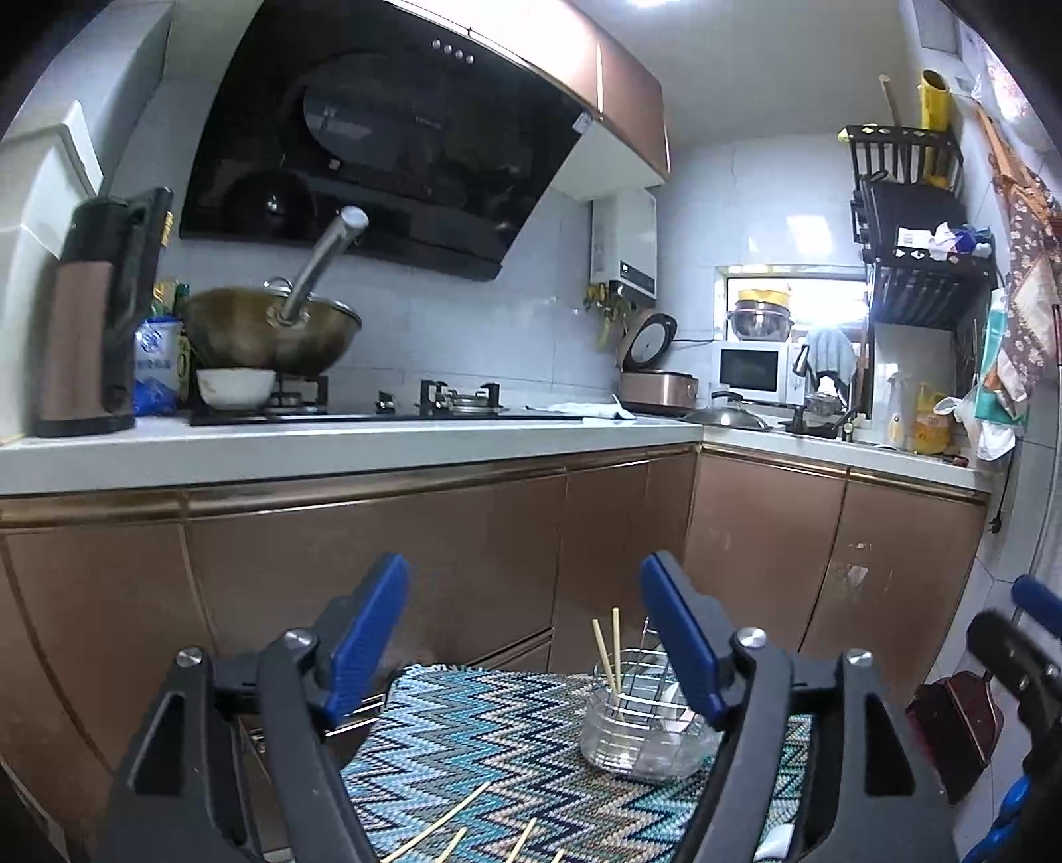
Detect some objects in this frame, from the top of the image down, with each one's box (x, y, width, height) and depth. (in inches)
- white water heater: [589, 189, 68, 116]; 56.9 in
- rice cooker: [617, 310, 82, 106]; 60.0 in
- metal pot lid: [620, 311, 57, 61]; 62.7 in
- white microwave: [711, 341, 95, 65]; 55.3 in
- white bowl: [197, 368, 79, 42]; 15.6 in
- gas stove: [189, 376, 388, 50]; 24.0 in
- metal pot lid: [682, 405, 87, 27]; 44.0 in
- wire utensil holder: [579, 620, 142, 163]; 12.3 in

